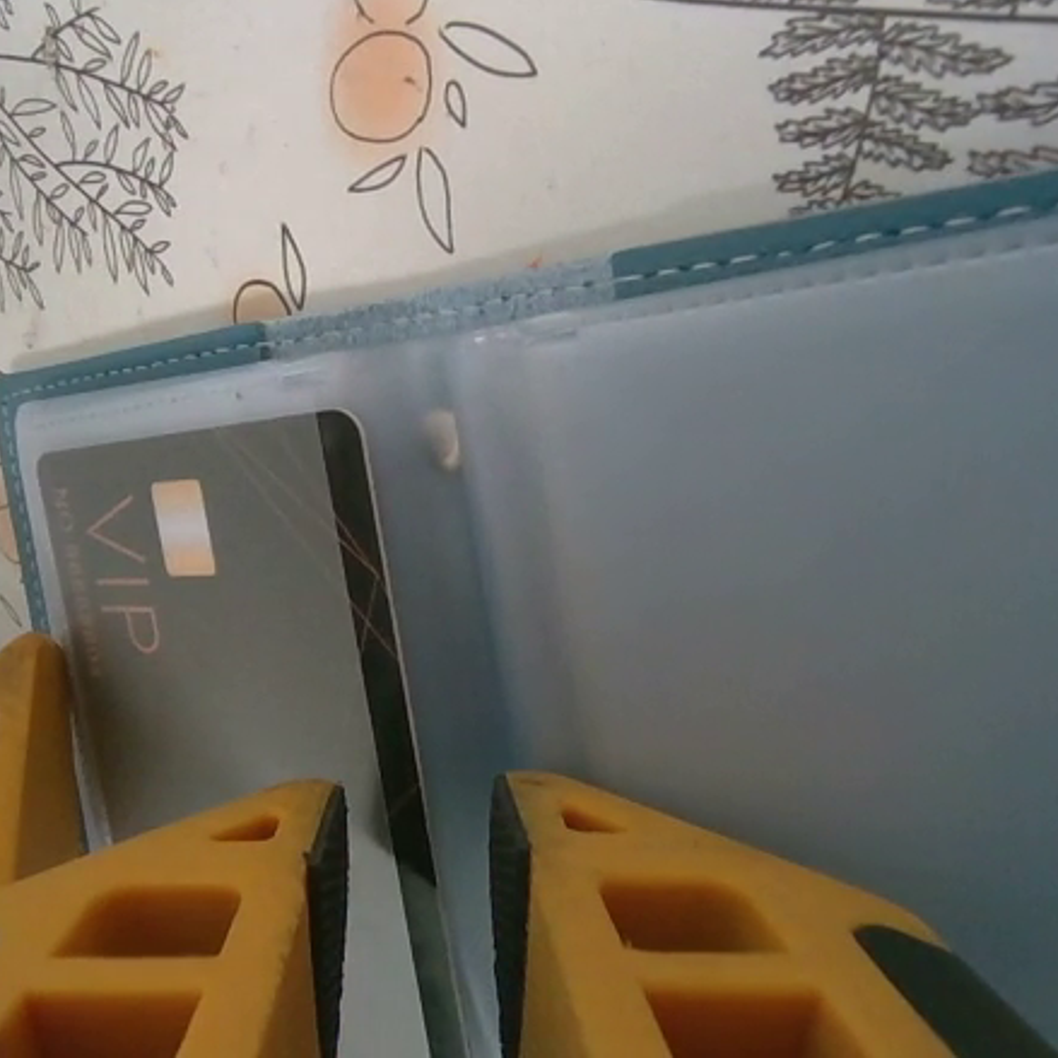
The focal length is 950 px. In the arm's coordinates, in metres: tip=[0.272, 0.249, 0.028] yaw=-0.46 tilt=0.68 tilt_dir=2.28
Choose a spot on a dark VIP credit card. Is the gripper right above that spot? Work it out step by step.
Dark VIP credit card: pixel (208, 627)
Going straight down, the gripper lands at: (462, 791)
Gap right in the image ≈ -0.035 m
Gap up in the image ≈ 0.012 m
Image right, in the arm's axes = (cos(yaw), sin(yaw)) = (cos(-0.46), sin(-0.46)) = (0.896, -0.444)
Image up, in the arm's axes = (-sin(yaw), cos(yaw)) = (0.444, 0.896)
Move = gap right × image right + gap up × image up = -0.035 × (0.896, -0.444) + 0.012 × (0.444, 0.896) = (-0.026, 0.026) m
Target = tip + move = (0.272, 0.249) + (-0.026, 0.026) = (0.246, 0.275) m
Distance to move = √((-0.026)² + 0.026²) = 0.037 m
Lined up (within 0.02 m)? 0.037 ≥ 0.02, so no
